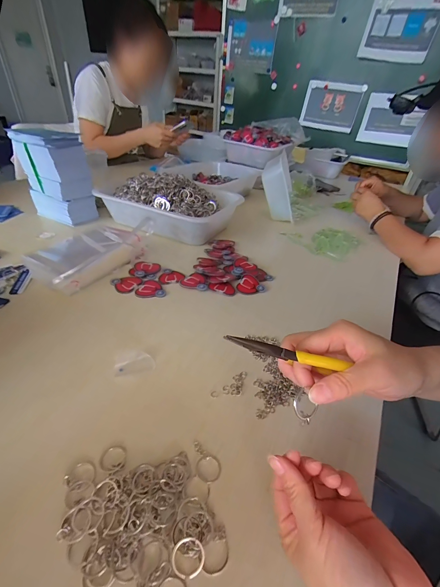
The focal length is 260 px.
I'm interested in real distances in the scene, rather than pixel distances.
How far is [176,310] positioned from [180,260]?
0.168 m

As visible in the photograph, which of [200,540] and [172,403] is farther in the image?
[172,403]

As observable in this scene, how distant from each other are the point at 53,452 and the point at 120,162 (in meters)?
1.227

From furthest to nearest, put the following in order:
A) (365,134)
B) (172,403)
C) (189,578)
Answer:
(365,134) → (172,403) → (189,578)

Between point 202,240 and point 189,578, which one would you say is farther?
point 202,240

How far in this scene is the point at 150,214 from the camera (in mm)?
613

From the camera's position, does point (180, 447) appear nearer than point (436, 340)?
Yes

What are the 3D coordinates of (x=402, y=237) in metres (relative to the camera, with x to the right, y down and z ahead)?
(0.455, -0.137, 0.661)

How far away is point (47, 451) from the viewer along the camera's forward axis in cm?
25.0

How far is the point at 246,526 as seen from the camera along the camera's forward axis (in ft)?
0.706

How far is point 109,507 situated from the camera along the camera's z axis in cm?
21.1

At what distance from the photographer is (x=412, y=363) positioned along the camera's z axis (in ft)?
0.651

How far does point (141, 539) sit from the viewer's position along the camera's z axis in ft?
0.658

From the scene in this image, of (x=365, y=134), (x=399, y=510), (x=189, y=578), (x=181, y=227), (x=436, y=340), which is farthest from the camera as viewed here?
(x=365, y=134)

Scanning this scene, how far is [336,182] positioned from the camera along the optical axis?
1.309 meters

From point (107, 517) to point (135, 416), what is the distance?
0.092m

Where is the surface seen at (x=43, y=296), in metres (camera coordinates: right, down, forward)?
(-0.291, 0.008, 0.444)

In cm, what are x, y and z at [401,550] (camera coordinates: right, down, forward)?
(11.9, 17.0, 16.1)

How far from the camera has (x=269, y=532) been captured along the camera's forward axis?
0.213 meters

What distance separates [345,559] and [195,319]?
0.320 metres

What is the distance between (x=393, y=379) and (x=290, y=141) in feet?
3.649

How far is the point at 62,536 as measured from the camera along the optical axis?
0.199 meters

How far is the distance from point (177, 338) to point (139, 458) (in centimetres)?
17.0
